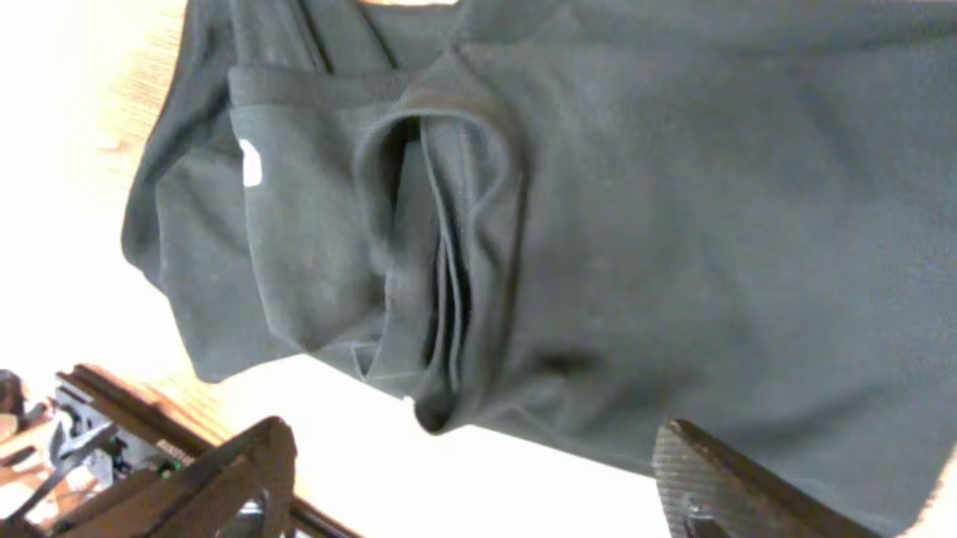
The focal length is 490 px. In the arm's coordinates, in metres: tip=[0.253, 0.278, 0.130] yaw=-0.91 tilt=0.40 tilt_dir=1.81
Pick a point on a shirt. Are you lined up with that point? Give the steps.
Shirt: at (657, 224)
Where the gripper would land: (585, 273)
Offset right in the picture ~ 0.027 m
Offset up in the picture ~ 0.023 m
Picture right, in the arm's axes = (cos(yaw), sin(yaw)) = (cos(-0.91), sin(-0.91)) = (0.614, -0.790)
Picture up, in the arm's axes = (-sin(yaw), cos(yaw)) = (0.790, 0.614)
Move = offset right * picture right + offset up * picture up = 0.027 * (0.614, -0.790) + 0.023 * (0.790, 0.614) = (0.035, -0.007) m
New position = tip + move = (0.253, 0.278) + (0.035, -0.007) = (0.288, 0.271) m
Length of the move = sqrt(0.035**2 + (-0.007)**2) = 0.036 m
Lined up (within 0.02 m)? 0.036 >= 0.02, so no
